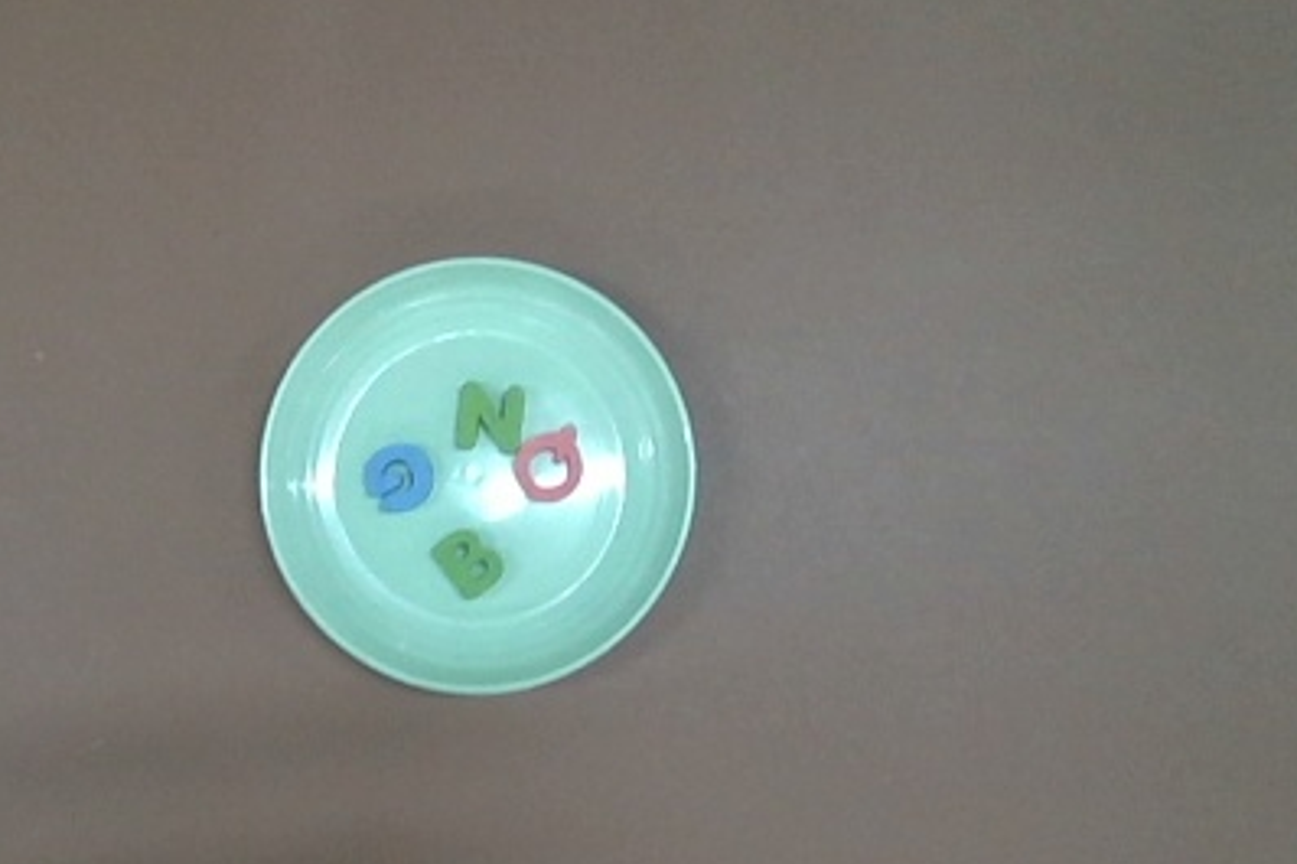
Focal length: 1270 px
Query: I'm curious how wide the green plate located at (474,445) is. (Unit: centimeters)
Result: Just about 19.7 cm.
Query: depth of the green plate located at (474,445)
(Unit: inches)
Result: Looks like 23.4 in.
